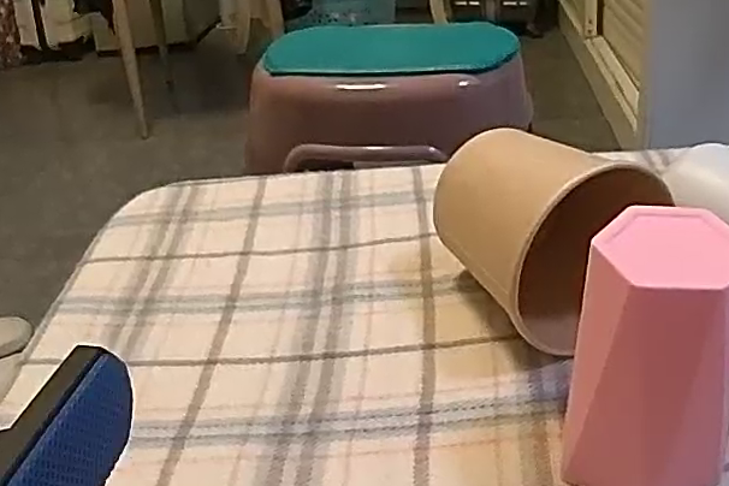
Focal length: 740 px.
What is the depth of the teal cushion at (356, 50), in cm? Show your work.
Physical size ≈ 30.4 cm
Edges: (265, 52), (517, 47)
Size in pixels = √((517 − 265)² + (52 − 47)²) = 252 px
Depth = focal length × physical size ÷ size in pixels = 740 × 30.4 ÷ 252 = 89.3 cm
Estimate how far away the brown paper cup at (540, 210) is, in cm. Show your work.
Physical size ≈ 7.0 cm
Edges: (487, 290), (581, 151)
Size in pixels = √((581 − 487)² + (290 − 151)²) = 168 px
Depth = focal length × physical size ÷ size in pixels = 740 × 7.0 ÷ 168 = 30.8 cm
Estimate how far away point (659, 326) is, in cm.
20.6
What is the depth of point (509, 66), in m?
0.84
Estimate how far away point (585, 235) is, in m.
0.36
